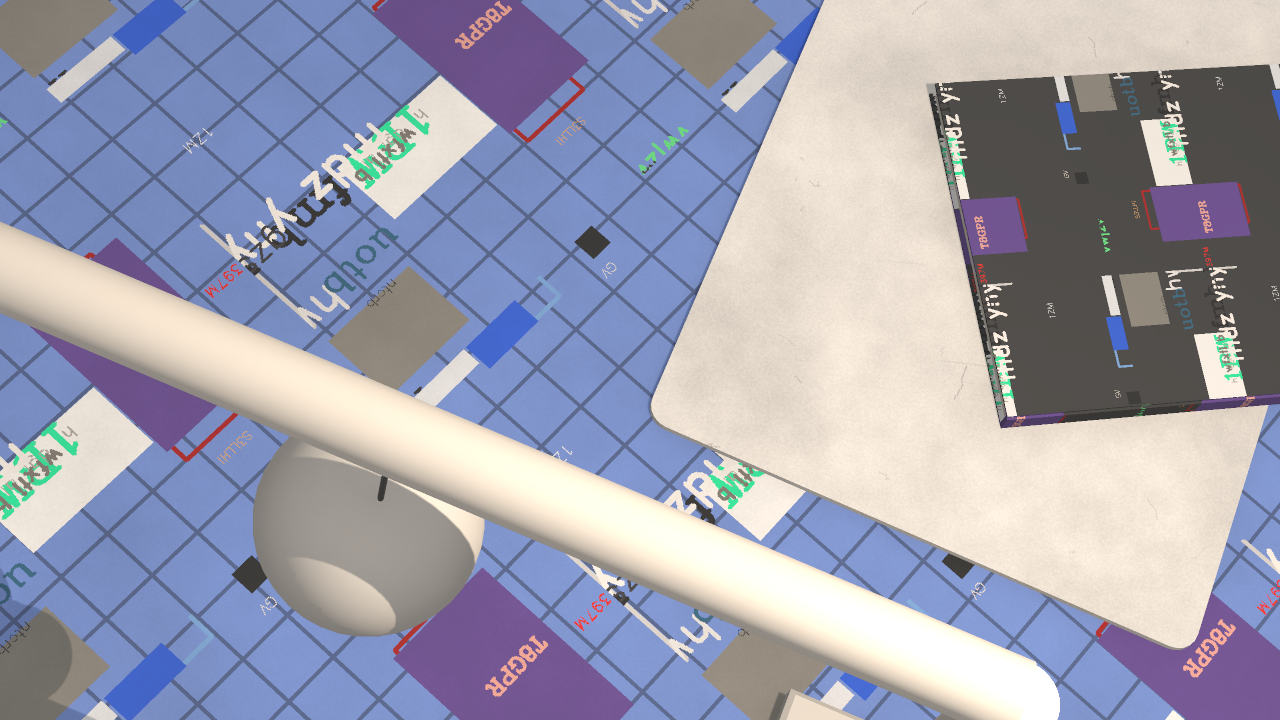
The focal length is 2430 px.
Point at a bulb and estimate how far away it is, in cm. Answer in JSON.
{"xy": [358, 544], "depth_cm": 57.4}
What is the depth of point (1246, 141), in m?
0.95
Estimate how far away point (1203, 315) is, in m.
0.91
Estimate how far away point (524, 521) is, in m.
0.53
